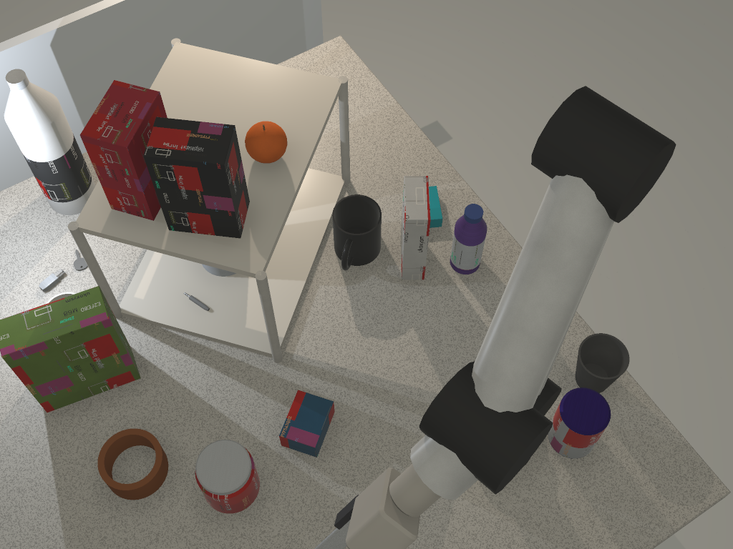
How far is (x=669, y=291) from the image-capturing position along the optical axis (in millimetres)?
2240

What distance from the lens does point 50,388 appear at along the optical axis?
1374 millimetres

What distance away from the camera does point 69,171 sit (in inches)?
60.36

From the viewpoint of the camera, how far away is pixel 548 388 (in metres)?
1.199

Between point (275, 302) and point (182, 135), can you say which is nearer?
point (182, 135)

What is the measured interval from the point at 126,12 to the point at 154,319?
56.4 centimetres

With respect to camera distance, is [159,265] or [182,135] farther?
[159,265]

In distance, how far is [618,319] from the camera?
7.217 ft

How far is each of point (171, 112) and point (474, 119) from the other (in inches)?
50.64

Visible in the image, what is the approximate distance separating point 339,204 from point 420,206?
0.569ft

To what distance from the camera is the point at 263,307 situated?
4.307 ft

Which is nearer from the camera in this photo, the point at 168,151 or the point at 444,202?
the point at 168,151

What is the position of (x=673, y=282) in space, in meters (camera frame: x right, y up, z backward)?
(0.764, -0.020, -2.252)

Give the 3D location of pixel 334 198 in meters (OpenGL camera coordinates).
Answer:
(-0.057, 0.137, -1.626)

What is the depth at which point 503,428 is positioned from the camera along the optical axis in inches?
31.23

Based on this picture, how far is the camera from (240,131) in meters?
1.375

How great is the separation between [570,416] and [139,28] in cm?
103.5
